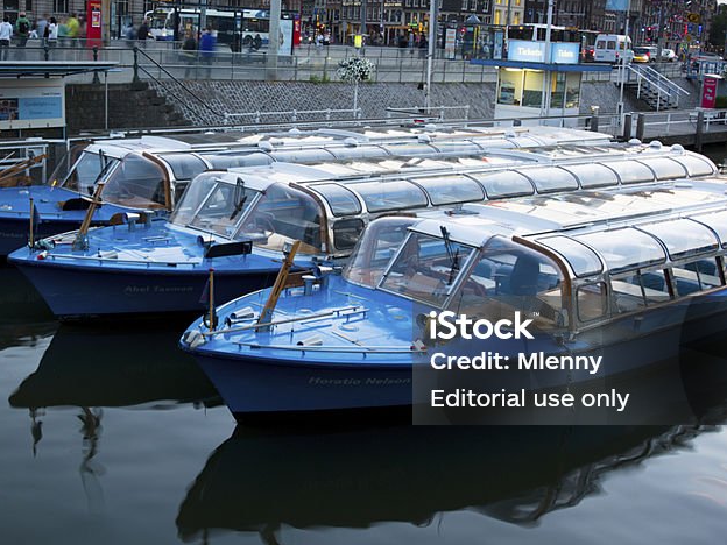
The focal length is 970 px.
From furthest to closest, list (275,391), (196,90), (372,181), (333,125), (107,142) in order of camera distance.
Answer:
(196,90), (333,125), (107,142), (372,181), (275,391)

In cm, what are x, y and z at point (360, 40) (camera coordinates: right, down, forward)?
(-15, -1212, 5026)

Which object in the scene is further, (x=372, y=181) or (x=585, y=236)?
(x=372, y=181)

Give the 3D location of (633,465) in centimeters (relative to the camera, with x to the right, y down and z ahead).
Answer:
(323, 231, 1216)

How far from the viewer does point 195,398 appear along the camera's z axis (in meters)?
13.4

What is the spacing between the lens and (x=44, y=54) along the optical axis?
100ft

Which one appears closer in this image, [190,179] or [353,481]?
[353,481]

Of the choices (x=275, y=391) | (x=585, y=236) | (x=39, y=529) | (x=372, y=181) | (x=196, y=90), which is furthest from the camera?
(x=196, y=90)

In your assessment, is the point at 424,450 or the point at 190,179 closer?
the point at 424,450

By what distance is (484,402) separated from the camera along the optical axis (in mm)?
12505

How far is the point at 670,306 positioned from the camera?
1431 centimetres

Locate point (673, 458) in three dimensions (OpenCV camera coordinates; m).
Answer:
(3.79, 2.27, 12.42)

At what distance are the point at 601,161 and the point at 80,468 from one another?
15.4 metres

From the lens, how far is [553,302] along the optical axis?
1266cm

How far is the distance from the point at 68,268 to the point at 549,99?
24.8 meters

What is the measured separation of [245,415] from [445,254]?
3.57m

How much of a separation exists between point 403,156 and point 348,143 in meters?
1.51

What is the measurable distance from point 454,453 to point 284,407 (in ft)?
7.00

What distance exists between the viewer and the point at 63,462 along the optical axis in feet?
36.5

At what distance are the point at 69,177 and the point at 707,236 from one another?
1303 cm

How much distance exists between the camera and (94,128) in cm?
3109

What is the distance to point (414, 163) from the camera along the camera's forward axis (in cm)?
2063

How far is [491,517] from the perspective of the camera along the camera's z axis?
420 inches
